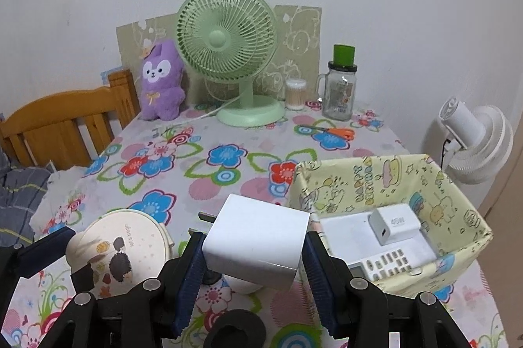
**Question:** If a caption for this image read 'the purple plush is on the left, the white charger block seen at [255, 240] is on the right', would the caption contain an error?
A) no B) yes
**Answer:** A

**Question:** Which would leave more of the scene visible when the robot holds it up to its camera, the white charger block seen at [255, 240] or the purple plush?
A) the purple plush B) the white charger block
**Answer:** B

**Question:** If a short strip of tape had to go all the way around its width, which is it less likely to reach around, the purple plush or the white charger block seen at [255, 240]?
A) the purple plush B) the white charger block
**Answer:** A

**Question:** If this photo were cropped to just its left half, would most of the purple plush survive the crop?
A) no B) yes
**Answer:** B

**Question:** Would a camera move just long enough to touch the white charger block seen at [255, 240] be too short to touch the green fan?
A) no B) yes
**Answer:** B

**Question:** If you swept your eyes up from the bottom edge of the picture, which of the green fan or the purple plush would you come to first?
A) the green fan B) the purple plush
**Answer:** B

